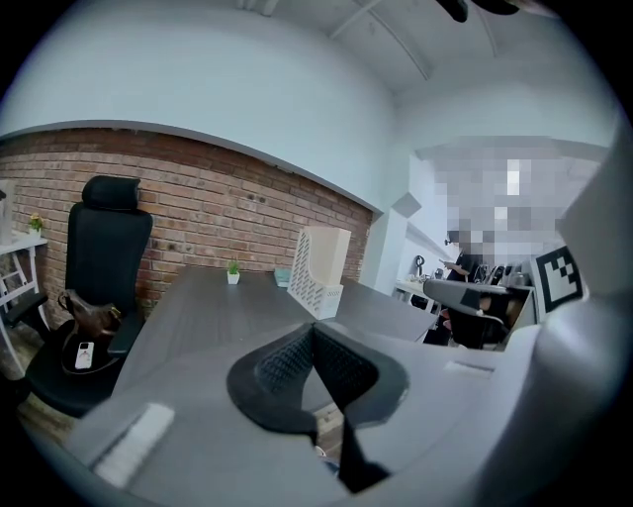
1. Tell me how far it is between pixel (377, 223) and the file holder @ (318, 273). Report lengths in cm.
About 110.8 centimetres, straight-line.
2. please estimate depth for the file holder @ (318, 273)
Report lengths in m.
Somewhere near 0.534 metres.
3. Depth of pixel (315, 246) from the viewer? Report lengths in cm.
It's 57.4 centimetres away.
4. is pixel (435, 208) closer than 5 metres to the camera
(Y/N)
Y
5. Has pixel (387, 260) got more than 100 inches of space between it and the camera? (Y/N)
N
